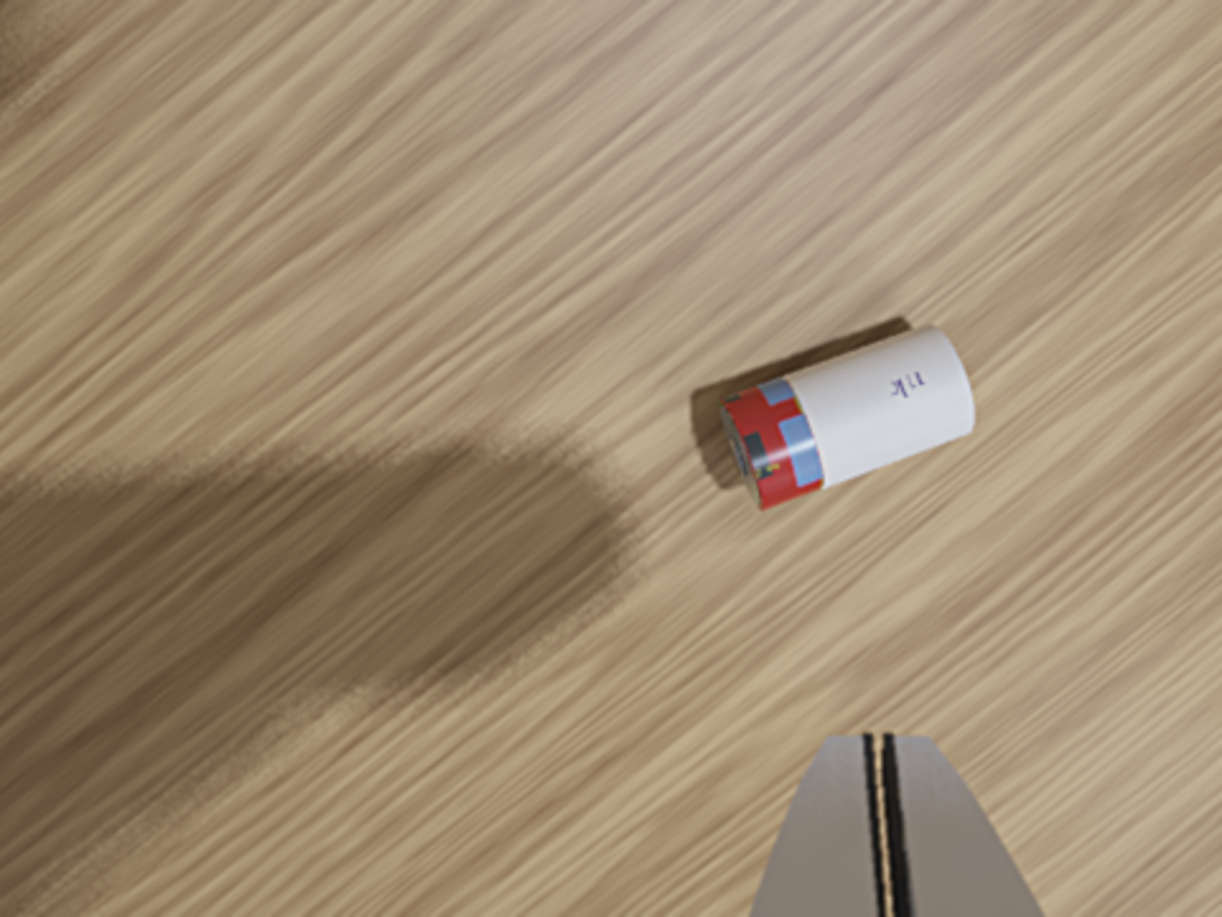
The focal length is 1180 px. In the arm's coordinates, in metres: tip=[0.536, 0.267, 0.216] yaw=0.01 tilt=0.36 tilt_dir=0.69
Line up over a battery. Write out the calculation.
Battery: pixel (846, 416)
Spot straight below the gripper: (660, 395)
Gap right in the picture ≈ 0.035 m
Gap up in the picture ≈ 0.001 m
Picture right, in the arm's axes = (cos(yaw), sin(yaw)) = (cos(0.01), sin(0.01)) = (1.000, 0.010)
Picture up, in the arm's axes = (-sin(yaw), cos(yaw)) = (-0.010, 1.000)
Move = gap right × picture right + gap up × picture up = 0.035 × (1.000, 0.010) + 0.001 × (-0.010, 1.000) = (0.035, 0.001) m
New position = tip + move = (0.536, 0.267) + (0.035, 0.001) = (0.571, 0.268) m
Distance to move = √(0.035² + 0.001²) = 0.035 m
Lined up before moving (within 0.02 m)? 0.035 ≥ 0.02, so no
